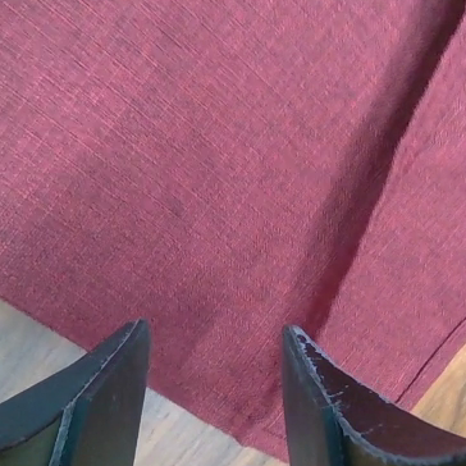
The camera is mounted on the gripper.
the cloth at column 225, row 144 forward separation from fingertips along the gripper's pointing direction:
2.5 inches.
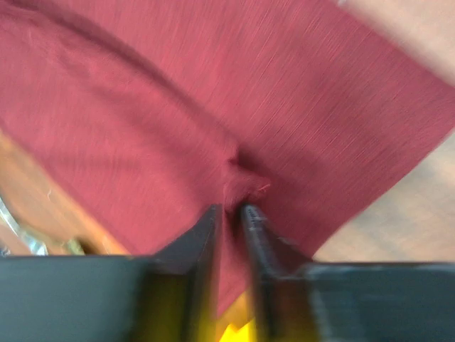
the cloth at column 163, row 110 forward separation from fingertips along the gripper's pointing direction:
3.6 inches.
